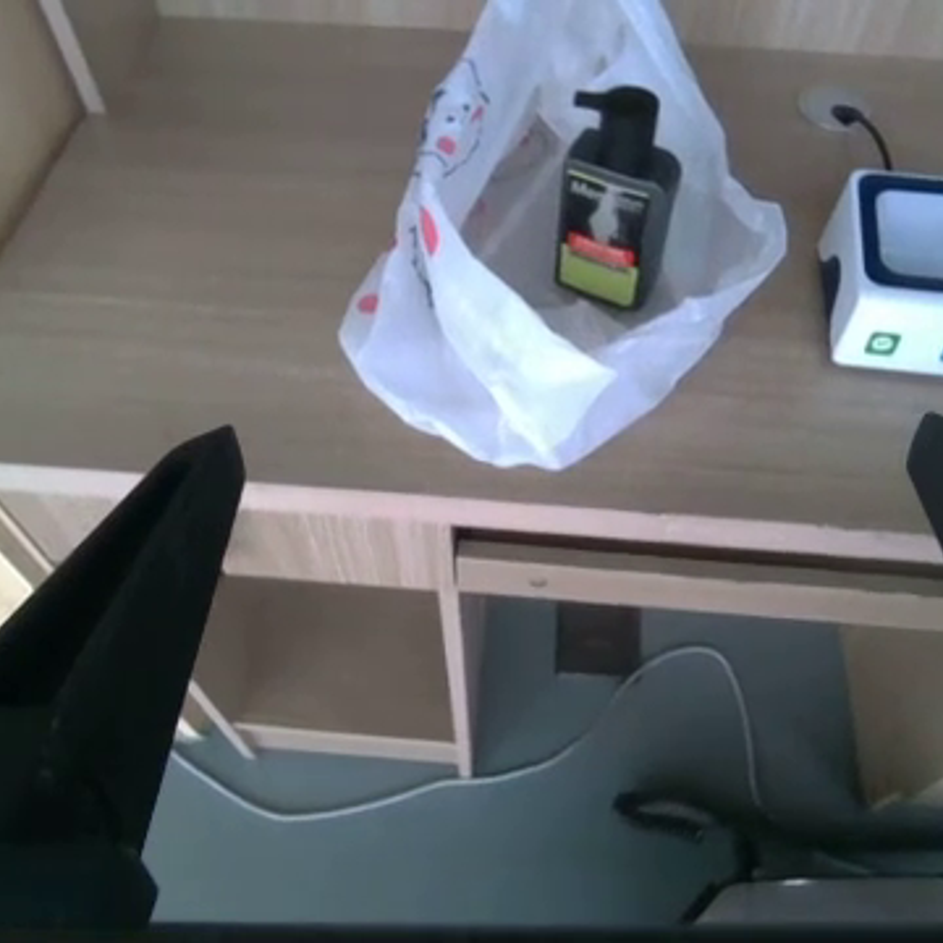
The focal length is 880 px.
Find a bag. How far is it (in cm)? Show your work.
Pixel: (519, 370)
Endpoints: (420, 144), (720, 326)
Span in the image = sqrt((720 - 420)^2 + (326 - 144)^2) = 351 px
Physical span: about 18.4 cm
Distance = focal length * physical span / span in the image = 880 * 18.4 / 351 = 46.1 cm
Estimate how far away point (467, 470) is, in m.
0.482
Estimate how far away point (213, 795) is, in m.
1.067
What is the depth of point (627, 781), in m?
1.073
